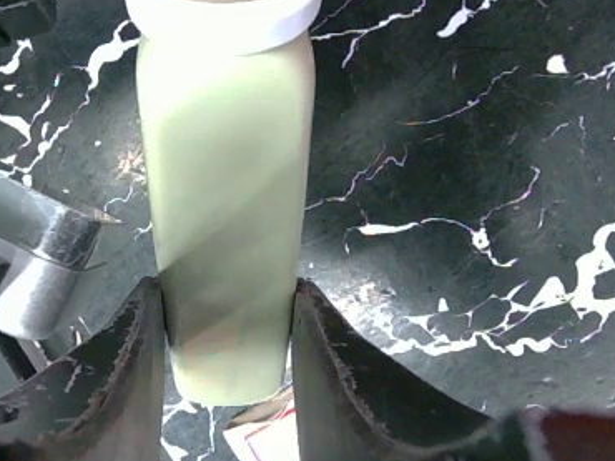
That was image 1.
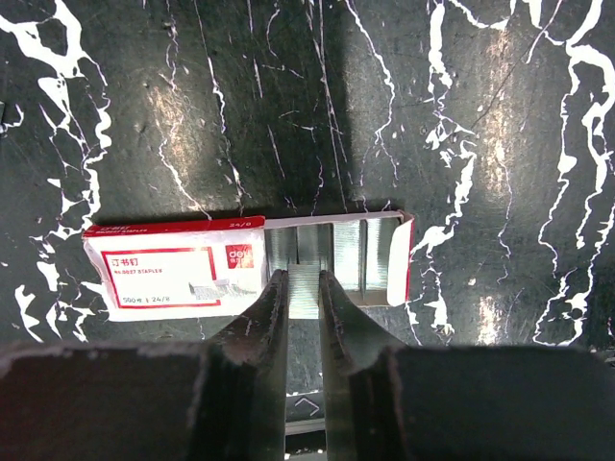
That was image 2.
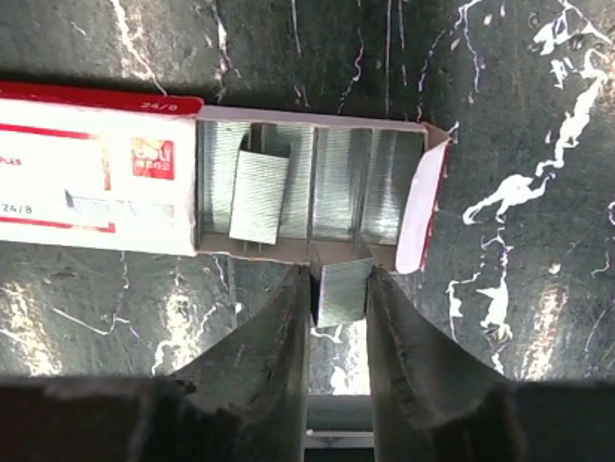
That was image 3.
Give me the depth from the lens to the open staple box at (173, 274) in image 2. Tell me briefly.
14.6 cm, roughly.
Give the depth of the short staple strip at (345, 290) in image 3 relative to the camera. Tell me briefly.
14.3 cm, roughly.
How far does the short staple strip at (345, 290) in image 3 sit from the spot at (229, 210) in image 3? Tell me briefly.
Best guess: 3.6 cm.
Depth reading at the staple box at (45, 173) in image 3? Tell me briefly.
Somewhere near 14.2 cm.
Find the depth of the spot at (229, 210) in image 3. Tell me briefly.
Depth: 15.0 cm.
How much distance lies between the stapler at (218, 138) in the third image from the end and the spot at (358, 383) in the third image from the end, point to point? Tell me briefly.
Around 4.3 cm.
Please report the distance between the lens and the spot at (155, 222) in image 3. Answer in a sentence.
The depth is 14.8 cm.
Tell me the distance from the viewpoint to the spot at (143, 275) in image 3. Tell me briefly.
Roughly 17.1 cm from the viewpoint.
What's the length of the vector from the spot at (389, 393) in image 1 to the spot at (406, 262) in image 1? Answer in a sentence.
It comes to 14.0 cm.
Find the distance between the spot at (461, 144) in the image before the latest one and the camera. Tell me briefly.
14.0 cm.
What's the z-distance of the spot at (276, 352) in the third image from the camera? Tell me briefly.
Estimated at 9.8 cm.
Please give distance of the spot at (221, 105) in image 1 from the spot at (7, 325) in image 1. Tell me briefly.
Around 4.9 cm.
